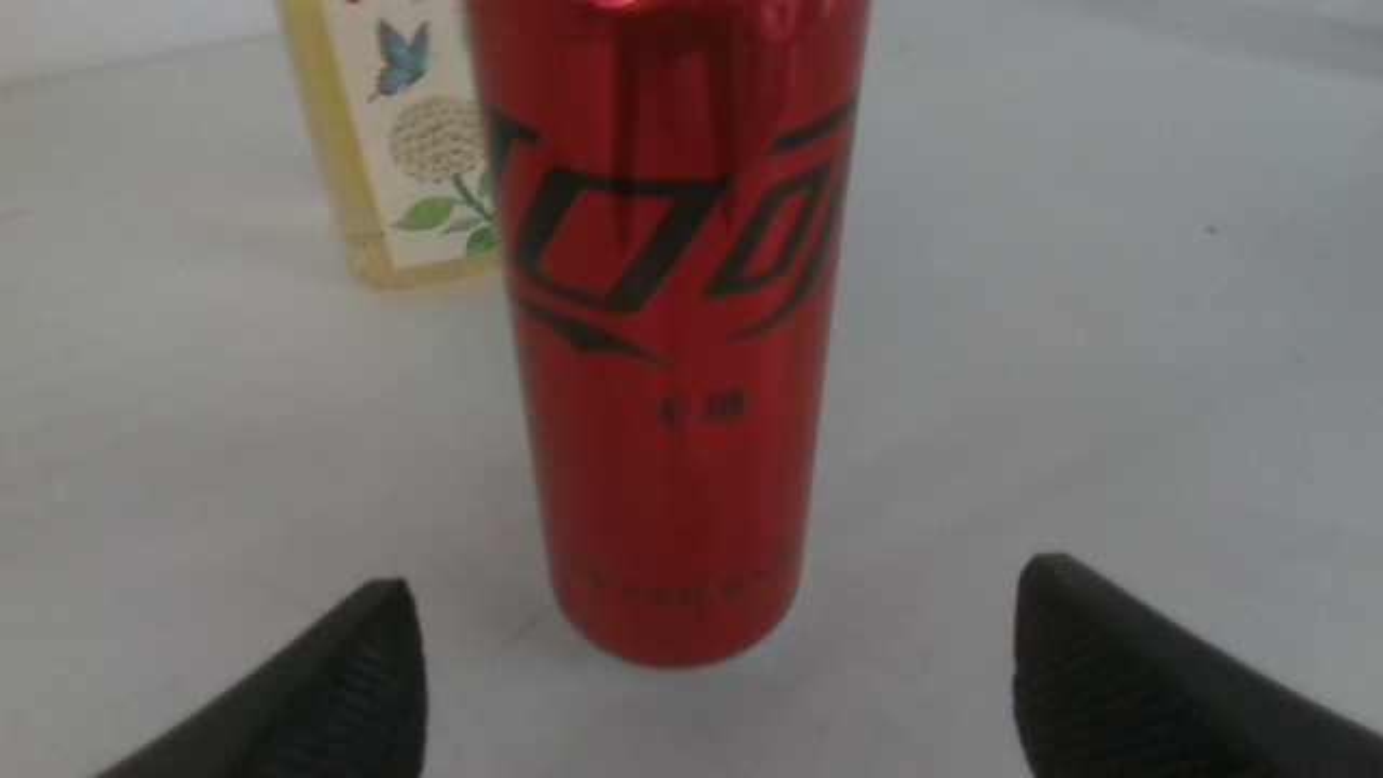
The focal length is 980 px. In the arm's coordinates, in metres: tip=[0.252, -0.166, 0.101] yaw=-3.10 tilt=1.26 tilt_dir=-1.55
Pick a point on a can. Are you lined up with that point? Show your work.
Can: pixel (664, 325)
Where the gripper would land if it went straight down: below the picture
Error right in the picture ≈ -0.008 m
Error up in the picture ≈ 0.048 m
Picture right, in the arm's axes = (cos(yaw), sin(yaw)) = (cos(-3.10), sin(-3.10)) = (-0.999, -0.042)
Picture up, in the arm's axes = (-sin(yaw), cos(yaw)) = (0.042, -0.999)
Move = error right × picture right + error up × picture up = -0.008 × (-0.999, -0.042) + 0.048 × (0.042, -0.999) = (0.010, -0.048) m
Goal = tip + move = (0.252, -0.166) + (0.010, -0.048) = (0.262, -0.214) m
Length of the move = √(0.010² + (-0.048)²) = 0.049 m
Lined up (within 0.02 m)? 0.049 ≥ 0.02, so no
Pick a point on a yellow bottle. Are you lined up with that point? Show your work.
Yellow bottle: pixel (405, 141)
Where the gripper would land if it went straight down: below the picture
Error right in the picture ≈ -0.083 m
Error up in the picture ≈ 0.191 m
Picture right, in the arm's axes = (cos(yaw), sin(yaw)) = (cos(-3.10), sin(-3.10)) = (-0.999, -0.042)
Picture up, in the arm's axes = (-sin(yaw), cos(yaw)) = (0.042, -0.999)
Move = error right × picture right + error up × picture up = -0.083 × (-0.999, -0.042) + 0.191 × (0.042, -0.999) = (0.091, -0.187) m
Goal = tip + move = (0.252, -0.166) + (0.091, -0.187) = (0.343, -0.353) m
Length of the move = √(0.091² + (-0.187)²) = 0.208 m
Lined up (within 0.02 m)? 0.208 ≥ 0.02, so no
